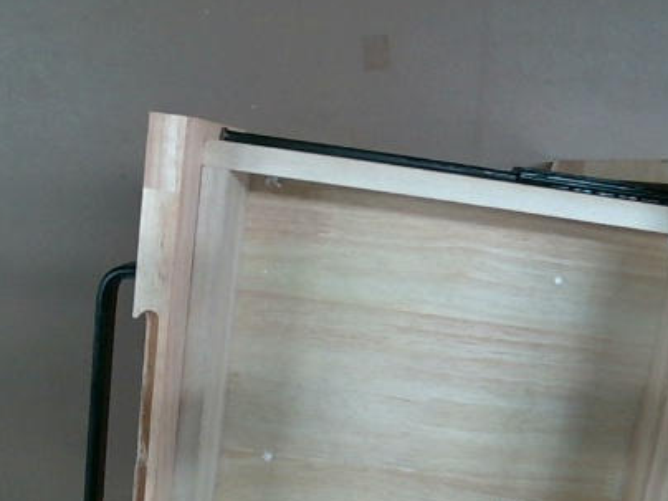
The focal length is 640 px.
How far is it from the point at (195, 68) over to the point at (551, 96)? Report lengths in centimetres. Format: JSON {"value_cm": 31.9}
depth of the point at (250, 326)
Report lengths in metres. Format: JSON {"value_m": 0.394}
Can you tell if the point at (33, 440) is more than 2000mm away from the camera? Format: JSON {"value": false}
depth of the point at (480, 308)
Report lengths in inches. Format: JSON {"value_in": 15.3}
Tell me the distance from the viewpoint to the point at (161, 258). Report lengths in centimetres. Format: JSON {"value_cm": 29.0}
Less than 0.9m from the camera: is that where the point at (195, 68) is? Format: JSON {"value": true}
